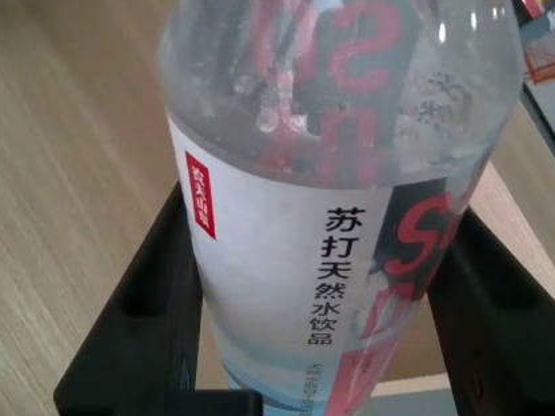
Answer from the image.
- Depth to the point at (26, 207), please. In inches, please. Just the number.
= 13.5
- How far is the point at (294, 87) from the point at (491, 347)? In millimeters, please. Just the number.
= 55
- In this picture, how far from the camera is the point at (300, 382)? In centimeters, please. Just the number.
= 10.5
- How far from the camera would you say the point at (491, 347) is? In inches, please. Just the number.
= 2.9
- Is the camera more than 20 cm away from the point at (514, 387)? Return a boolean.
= false
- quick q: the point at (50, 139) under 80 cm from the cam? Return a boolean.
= true
